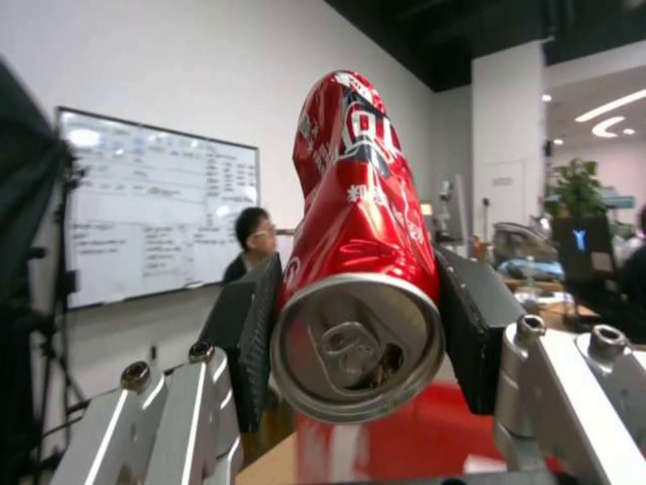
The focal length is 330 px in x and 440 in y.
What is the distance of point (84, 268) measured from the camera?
6.537 ft

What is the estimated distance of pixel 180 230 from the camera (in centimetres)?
250.6

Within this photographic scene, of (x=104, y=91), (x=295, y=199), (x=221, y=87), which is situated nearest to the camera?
(x=104, y=91)

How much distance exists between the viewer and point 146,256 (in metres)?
2.299

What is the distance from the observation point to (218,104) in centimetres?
286.7

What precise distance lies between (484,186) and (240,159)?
417.9 cm

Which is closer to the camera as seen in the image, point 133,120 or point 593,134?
point 133,120

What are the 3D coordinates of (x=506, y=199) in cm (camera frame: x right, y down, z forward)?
(289.6, -56.2, 517.5)

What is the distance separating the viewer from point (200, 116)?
107.80 inches

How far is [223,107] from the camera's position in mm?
2912

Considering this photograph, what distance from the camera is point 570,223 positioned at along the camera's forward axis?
4.806 ft

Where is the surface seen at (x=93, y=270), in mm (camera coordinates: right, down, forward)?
(-1451, 110, 2046)

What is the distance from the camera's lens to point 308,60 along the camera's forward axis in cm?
377.9

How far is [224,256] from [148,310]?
0.662 metres

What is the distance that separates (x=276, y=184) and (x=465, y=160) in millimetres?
3816

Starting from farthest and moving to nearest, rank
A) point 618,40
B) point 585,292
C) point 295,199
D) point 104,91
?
1. point 618,40
2. point 295,199
3. point 104,91
4. point 585,292

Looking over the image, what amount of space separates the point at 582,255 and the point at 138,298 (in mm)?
2570

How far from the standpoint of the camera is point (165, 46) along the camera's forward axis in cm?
251.8

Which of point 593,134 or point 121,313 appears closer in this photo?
point 121,313

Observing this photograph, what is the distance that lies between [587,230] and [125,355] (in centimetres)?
282.6

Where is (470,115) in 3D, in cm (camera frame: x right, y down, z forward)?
(255.1, -170.8, 566.3)

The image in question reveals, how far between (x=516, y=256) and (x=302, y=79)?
2.558m

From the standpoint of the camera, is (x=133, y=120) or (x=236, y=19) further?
(x=236, y=19)
